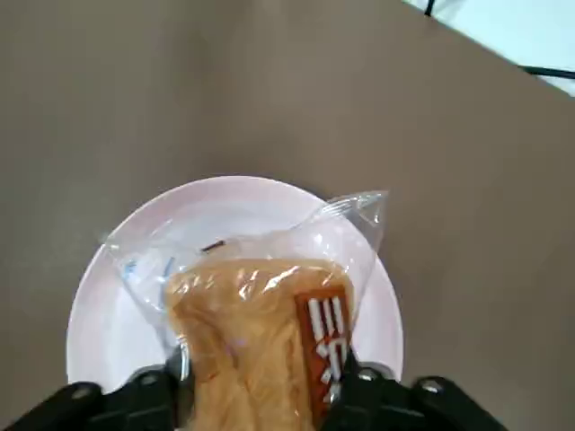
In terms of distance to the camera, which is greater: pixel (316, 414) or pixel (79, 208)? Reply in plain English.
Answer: Of pixel (316, 414) and pixel (79, 208), the one with the larger depth is pixel (79, 208).
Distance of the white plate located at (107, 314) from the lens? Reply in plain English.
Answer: Seen from the camera, the white plate located at (107, 314) lies at a depth of 20.5 cm.
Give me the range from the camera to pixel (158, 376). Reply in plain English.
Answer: The range from the camera to pixel (158, 376) is 10.6 cm.
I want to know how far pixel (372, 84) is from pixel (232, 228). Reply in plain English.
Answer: The actual distance between pixel (372, 84) and pixel (232, 228) is close to 13.2 cm.
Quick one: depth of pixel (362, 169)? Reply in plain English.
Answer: The distance from the camera to pixel (362, 169) is 22.2 cm.
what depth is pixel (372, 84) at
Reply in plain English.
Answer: The camera is separated from pixel (372, 84) by 23.0 cm.
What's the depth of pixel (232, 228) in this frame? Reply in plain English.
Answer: The z-distance from the camera to pixel (232, 228) is 21.3 cm.
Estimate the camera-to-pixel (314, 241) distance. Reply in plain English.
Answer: The range from the camera to pixel (314, 241) is 20.7 cm.
